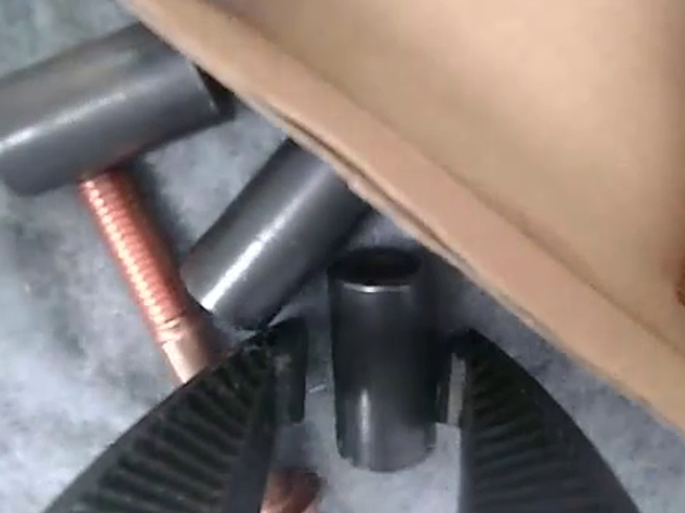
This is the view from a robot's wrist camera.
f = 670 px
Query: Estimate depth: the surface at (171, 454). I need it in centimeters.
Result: 9.5 centimeters
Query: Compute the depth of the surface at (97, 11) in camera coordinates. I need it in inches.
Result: 4.9 inches
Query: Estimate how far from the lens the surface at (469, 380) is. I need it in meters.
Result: 0.112 meters
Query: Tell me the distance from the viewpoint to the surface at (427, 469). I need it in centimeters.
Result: 15.4 centimeters
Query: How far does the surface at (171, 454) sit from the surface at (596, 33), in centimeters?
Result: 10.9 centimeters
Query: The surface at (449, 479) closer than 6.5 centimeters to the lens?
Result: no
